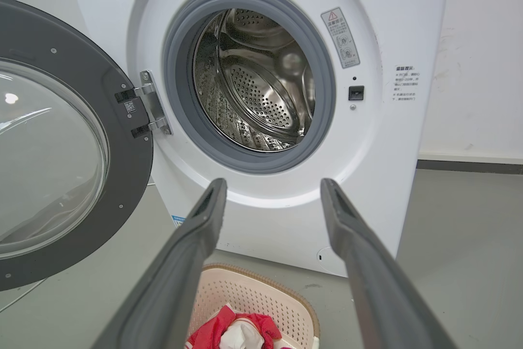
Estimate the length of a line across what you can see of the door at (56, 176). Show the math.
Real size: about 45.0 cm
Edge pixels: (56, 18), (56, 273)
Size in the image = 273 - 18 = 255 px
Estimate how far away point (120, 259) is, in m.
0.805
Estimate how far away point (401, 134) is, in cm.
36.7
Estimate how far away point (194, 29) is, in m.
0.427
